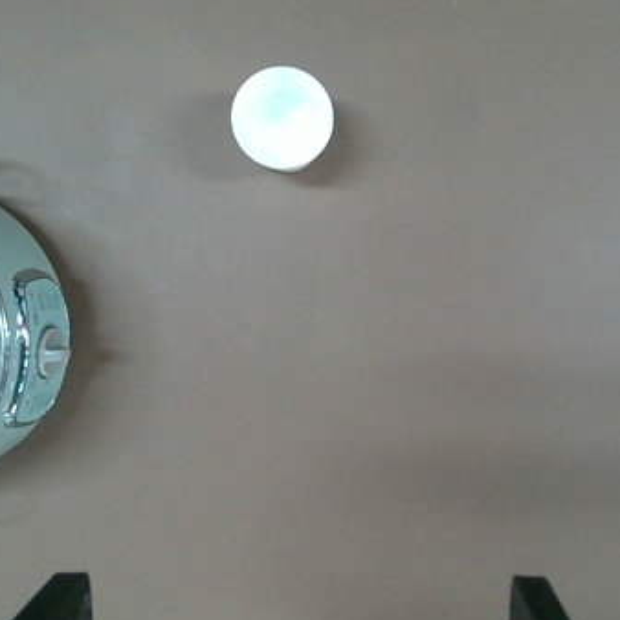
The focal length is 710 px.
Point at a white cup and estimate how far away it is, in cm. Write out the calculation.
Pixel: (285, 116)
Opposite edges: (246, 81), (318, 152)
Apparent size = sqrt((318 - 246)^2 + (152 - 81)^2) = 101 px
Real size ≈ 7.6 cm
Depth = focal length * real size / apparent size = 710 * 7.6 / 101 = 53.4 cm
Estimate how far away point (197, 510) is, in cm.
64.8
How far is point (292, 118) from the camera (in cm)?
54.5
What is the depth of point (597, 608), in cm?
66.7
